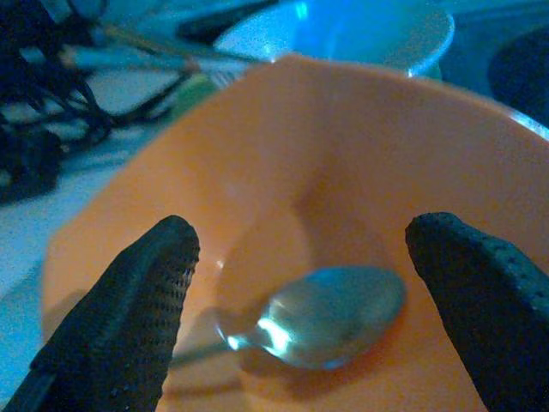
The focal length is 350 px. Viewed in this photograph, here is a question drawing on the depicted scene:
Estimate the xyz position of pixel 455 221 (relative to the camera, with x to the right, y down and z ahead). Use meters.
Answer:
(0.044, 0.004, 0.085)

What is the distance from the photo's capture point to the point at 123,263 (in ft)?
0.238

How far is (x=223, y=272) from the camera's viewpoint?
0.561 feet

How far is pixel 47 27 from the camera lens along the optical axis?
1.266 feet

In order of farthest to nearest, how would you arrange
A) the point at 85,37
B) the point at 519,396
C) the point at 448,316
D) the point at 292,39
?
1. the point at 85,37
2. the point at 292,39
3. the point at 448,316
4. the point at 519,396

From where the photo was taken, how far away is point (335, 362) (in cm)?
13.1

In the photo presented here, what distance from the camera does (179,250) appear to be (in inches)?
3.47

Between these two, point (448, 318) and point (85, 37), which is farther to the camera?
point (85, 37)

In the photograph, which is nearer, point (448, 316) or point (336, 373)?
point (448, 316)

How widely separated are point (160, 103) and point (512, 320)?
13.16 inches

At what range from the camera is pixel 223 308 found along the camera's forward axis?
0.159m

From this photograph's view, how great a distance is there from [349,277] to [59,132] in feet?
1.018

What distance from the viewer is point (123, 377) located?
61 mm

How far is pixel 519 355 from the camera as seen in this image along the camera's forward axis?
6.1 cm

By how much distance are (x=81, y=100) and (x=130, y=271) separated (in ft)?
1.115

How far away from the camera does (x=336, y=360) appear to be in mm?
130

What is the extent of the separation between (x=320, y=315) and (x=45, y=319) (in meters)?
0.104

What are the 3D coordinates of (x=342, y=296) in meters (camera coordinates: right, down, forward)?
(0.028, 0.038, 0.146)

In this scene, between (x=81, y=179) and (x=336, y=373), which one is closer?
(x=336, y=373)

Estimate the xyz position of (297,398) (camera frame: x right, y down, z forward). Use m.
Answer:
(0.008, 0.072, 0.130)

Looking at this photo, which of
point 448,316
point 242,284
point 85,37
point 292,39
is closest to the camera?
point 448,316

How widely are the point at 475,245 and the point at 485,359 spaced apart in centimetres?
2.3

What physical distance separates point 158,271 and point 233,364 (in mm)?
82
